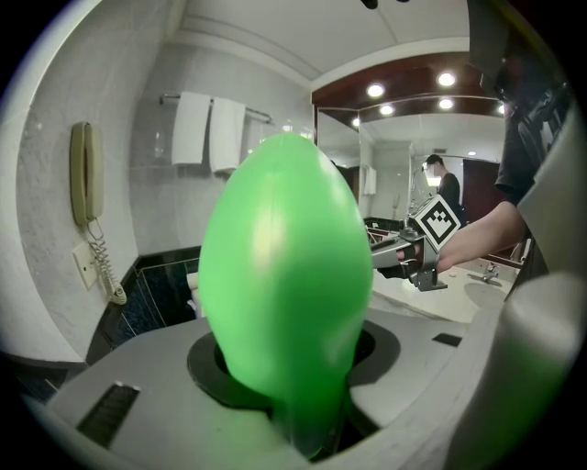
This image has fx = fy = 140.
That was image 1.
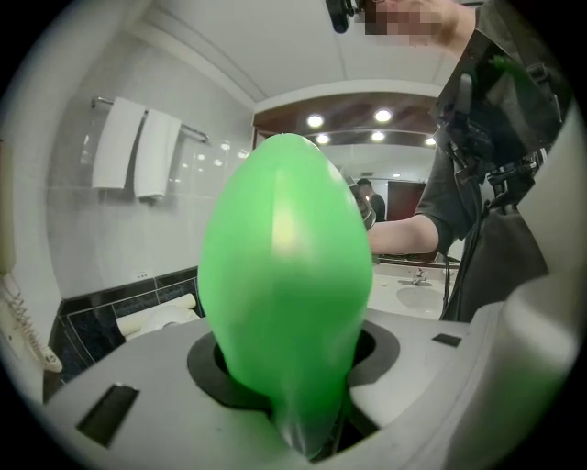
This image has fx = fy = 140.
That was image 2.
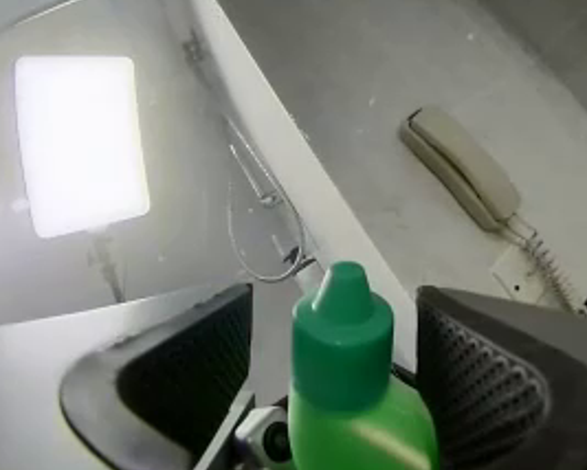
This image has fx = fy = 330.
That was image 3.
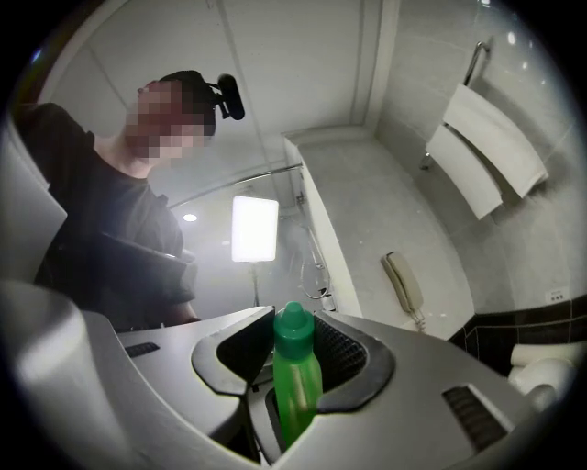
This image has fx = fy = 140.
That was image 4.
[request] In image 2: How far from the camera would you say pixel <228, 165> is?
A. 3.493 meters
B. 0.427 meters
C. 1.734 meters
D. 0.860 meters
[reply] D
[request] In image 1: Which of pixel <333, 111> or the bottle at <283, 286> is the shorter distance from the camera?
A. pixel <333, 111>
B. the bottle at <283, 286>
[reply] B
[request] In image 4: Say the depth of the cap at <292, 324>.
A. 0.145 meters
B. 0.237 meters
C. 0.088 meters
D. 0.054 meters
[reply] C
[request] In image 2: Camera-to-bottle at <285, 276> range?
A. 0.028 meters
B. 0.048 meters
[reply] B
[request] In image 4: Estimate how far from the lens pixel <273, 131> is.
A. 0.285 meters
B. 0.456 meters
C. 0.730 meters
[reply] C
